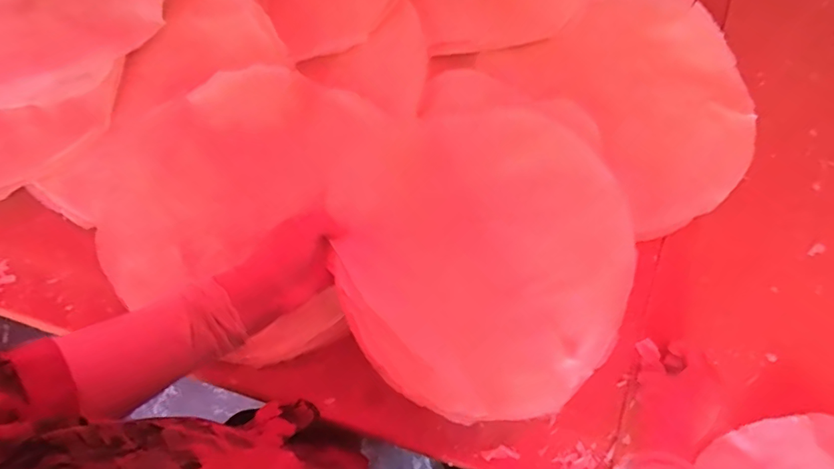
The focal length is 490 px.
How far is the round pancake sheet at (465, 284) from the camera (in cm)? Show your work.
Edge pixels: (497, 107), (497, 420)
Real size ~ 34.6 cm
Size in pixels = 420 - 107 = 313 px
Distance from the camera = focal length * real size / size in pixels = 490 * 34.6 / 313 = 54.2 cm
